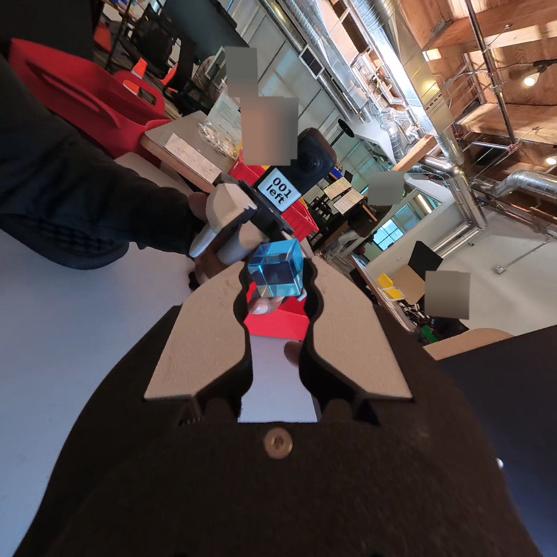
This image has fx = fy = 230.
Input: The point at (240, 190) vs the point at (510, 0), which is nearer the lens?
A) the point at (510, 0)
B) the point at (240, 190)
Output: B)
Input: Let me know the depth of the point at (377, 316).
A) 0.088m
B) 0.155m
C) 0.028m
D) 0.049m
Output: A)
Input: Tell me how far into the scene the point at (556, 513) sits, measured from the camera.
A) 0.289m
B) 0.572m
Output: A)
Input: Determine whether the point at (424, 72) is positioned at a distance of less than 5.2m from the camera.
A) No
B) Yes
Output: B)
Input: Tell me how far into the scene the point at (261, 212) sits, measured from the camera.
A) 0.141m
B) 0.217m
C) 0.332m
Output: B)
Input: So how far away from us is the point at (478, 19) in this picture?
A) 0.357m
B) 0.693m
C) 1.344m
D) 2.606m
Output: D)
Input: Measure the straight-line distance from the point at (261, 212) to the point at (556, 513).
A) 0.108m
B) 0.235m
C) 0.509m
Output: C)
